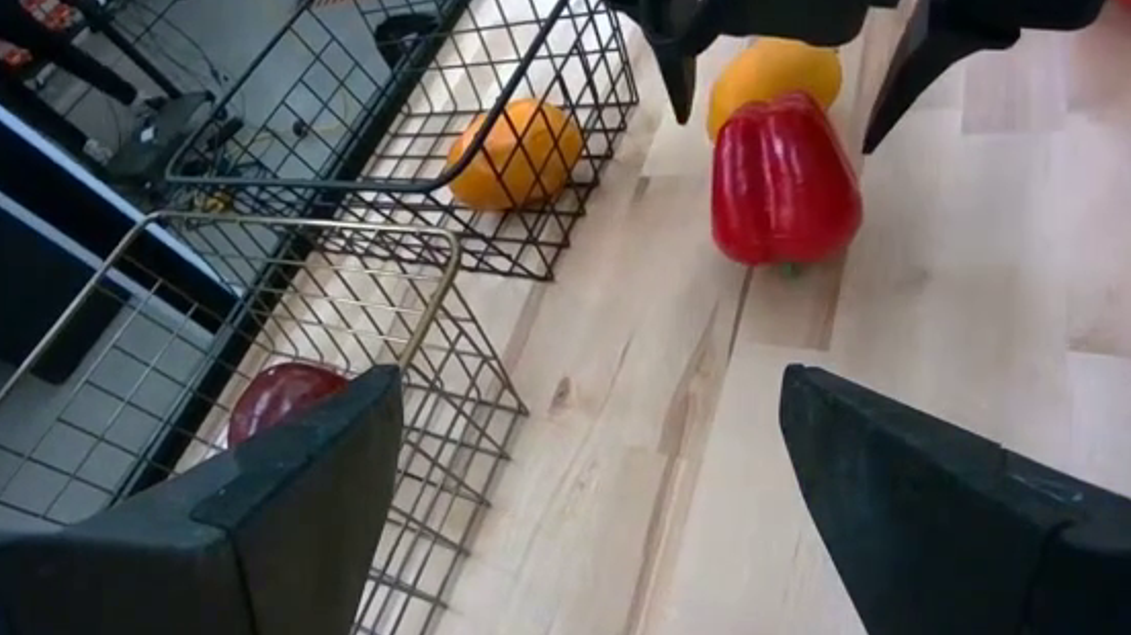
Question: If this image loads line by line from the top down, which of the dark red apple or the red pepper at (785, 195) appears on screen first?
Answer: the red pepper

Question: After a 90-degree clockwise rotation of the image, is the dark red apple positioned above or below the red pepper at (785, 195)?
Answer: above

Question: If the image is covered over from the top downward, is the orange fruit at (535, 146) hidden before the dark red apple?
Answer: yes

Question: Is it false that the dark red apple sits right of the photo's centre?
Answer: yes

Question: If the picture were rotated 90 degrees to the right, would the orange fruit at (535, 146) sit above or below the red pepper at (785, 195)?
Answer: above

